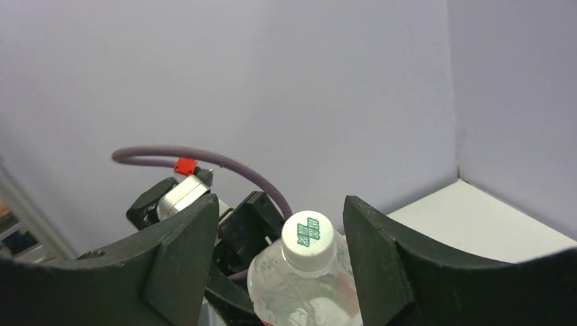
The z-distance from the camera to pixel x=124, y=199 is 65.6cm.
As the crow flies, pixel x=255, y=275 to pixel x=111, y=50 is 53.7cm.
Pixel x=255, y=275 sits 20.8cm from the camera.
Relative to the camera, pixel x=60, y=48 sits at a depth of 52.2cm.
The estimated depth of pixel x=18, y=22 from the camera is 49.5cm.
